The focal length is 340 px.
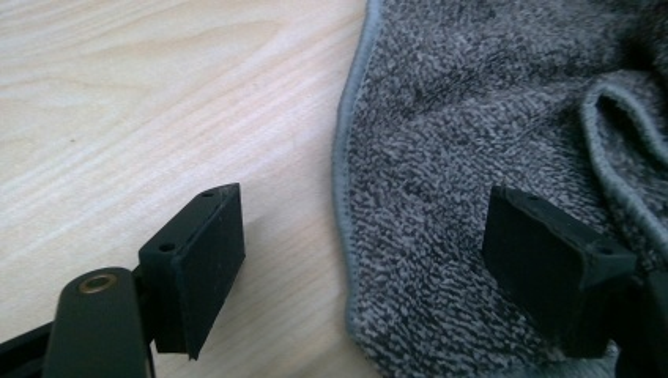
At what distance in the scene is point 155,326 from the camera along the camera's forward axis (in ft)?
0.208

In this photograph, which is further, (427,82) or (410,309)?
(427,82)

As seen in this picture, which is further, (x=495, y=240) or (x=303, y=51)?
(x=303, y=51)

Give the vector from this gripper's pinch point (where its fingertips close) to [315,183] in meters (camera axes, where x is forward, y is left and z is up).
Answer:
(0.002, 0.016, 0.009)

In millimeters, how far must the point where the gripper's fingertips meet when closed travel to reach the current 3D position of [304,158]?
27

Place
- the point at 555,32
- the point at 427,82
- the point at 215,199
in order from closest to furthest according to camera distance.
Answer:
the point at 215,199 → the point at 427,82 → the point at 555,32

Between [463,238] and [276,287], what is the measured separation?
0.057 m

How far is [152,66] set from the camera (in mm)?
127

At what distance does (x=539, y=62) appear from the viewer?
0.410 ft

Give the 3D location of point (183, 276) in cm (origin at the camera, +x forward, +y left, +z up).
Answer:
(6.2, 2.7, -1.6)

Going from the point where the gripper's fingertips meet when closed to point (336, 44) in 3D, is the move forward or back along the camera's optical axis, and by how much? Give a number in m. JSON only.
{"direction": "forward", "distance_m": 0.023}

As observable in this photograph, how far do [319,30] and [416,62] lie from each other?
48 millimetres

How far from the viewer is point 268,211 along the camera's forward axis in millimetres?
112

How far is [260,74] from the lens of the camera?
12.9 centimetres

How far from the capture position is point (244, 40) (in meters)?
0.134

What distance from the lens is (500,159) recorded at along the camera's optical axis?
10.6cm

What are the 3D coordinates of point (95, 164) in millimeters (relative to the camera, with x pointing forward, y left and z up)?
(113, 79, 8)

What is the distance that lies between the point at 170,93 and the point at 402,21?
8.8 centimetres

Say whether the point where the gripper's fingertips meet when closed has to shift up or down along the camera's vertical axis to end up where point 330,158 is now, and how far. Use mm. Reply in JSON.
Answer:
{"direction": "up", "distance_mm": 18}

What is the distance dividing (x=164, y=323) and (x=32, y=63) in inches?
4.79

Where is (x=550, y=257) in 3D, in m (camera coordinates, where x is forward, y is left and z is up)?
(0.072, -0.046, -0.014)

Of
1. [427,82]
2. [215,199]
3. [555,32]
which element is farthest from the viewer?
[555,32]

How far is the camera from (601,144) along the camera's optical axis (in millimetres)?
107

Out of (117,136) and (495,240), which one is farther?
(117,136)

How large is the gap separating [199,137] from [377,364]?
0.091 meters

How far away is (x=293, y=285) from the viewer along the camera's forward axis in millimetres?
104

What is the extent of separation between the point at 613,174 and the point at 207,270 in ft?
0.382
